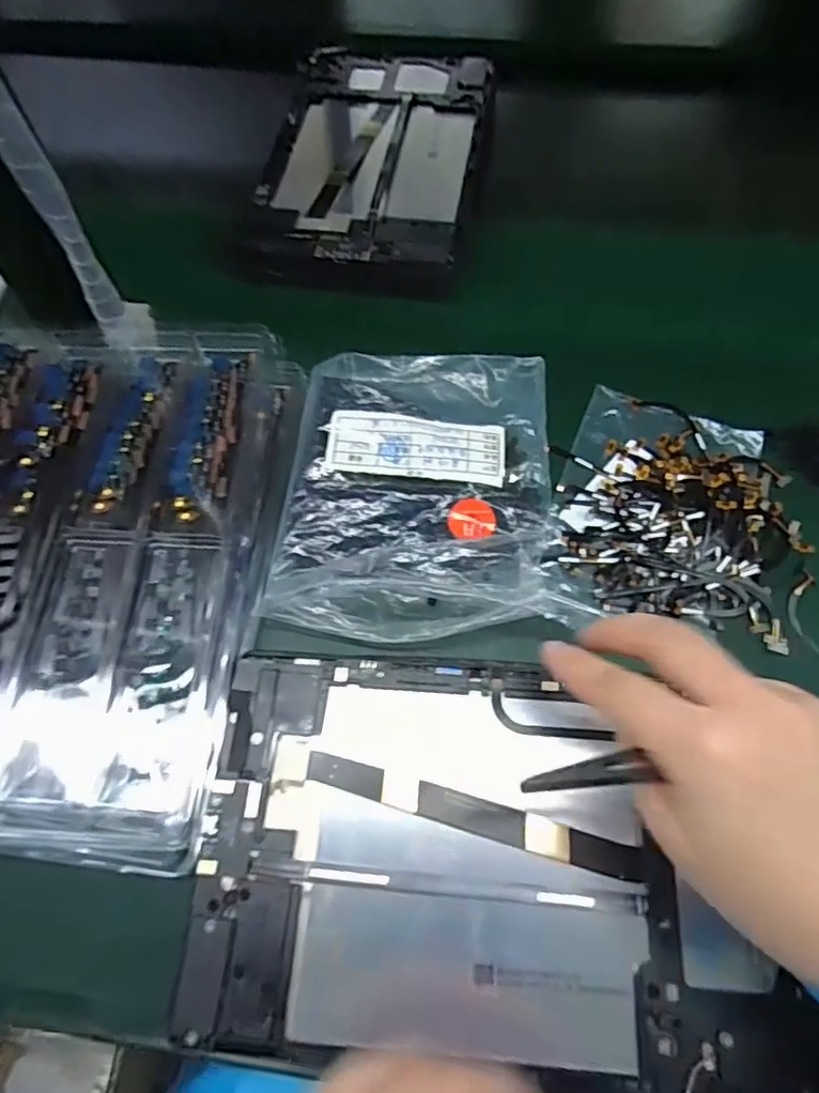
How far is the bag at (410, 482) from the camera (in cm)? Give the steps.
Edges: (263, 609), (597, 611)
Real size ~ 18.4 cm
Size in pixels = sqrt((597 - 263)**2 + (611 - 609)**2) = 334 px
Focal length ~ 640 px
Depth = focal length * real size / size in pixels = 640 * 18.4 / 334 = 35.3 cm
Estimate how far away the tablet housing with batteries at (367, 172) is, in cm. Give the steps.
Edges: (247, 271), (491, 64)
Real size ~ 23.2 cm
Size in pixels = sqrt((491 - 247)**2 + (271 - 64)**2) = 320 px
Depth = focal length * real size / size in pixels = 640 * 23.2 / 320 = 46.4 cm
